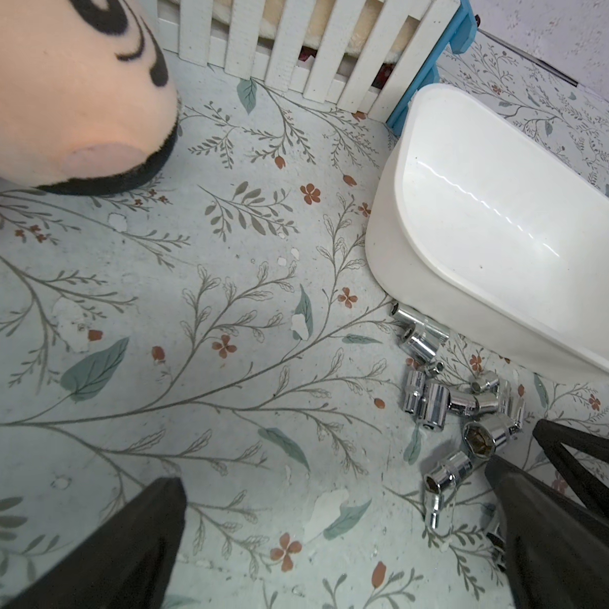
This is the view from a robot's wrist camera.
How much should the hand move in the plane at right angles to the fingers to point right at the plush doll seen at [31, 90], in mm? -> 107 mm to the left and 96 mm up
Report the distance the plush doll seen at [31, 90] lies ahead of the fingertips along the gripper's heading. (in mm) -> 71 mm
